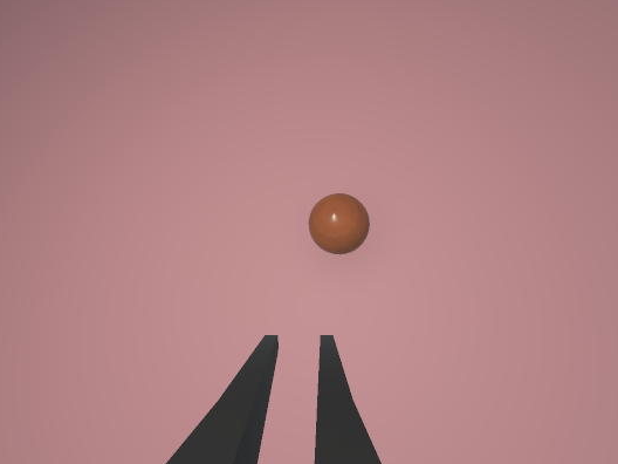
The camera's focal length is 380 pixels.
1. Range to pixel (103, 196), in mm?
460 mm
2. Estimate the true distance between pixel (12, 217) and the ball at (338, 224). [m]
0.414 m
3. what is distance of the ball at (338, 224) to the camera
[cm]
32.3 cm
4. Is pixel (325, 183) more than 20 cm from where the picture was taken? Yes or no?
yes
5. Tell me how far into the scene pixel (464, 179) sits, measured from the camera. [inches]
14.5 in
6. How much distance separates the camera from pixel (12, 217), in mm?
480 mm
